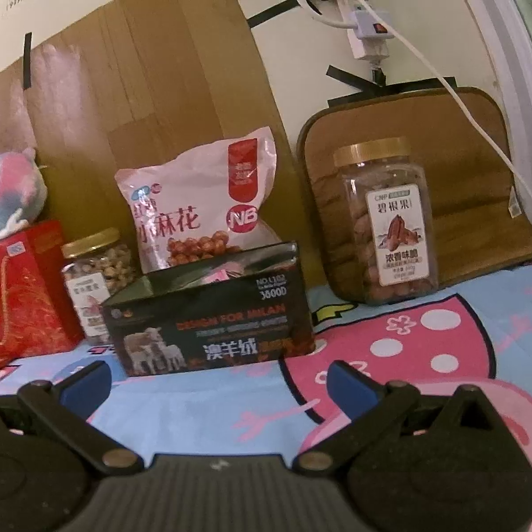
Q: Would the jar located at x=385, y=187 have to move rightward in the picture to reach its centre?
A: no
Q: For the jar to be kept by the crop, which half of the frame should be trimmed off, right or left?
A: left
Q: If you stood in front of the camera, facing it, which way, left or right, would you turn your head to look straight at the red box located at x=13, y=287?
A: right
